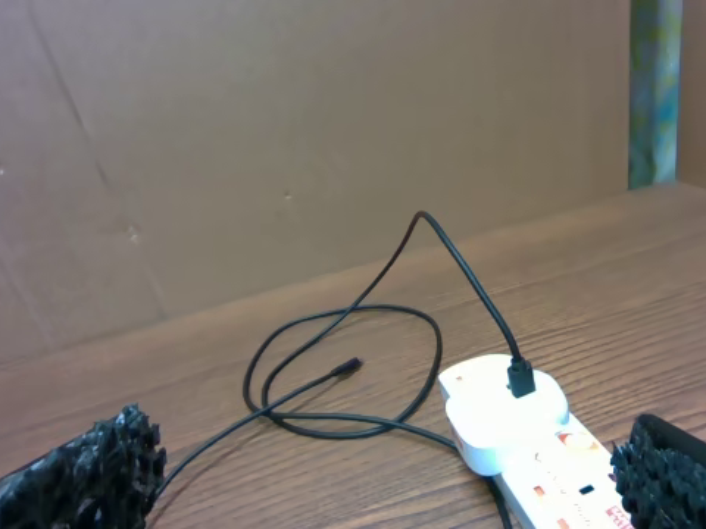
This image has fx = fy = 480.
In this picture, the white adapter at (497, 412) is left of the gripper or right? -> Right
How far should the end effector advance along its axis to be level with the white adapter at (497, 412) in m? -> 0.142 meters
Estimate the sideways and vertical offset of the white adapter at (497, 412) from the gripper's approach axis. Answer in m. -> 0.057 meters right, 0.121 meters down
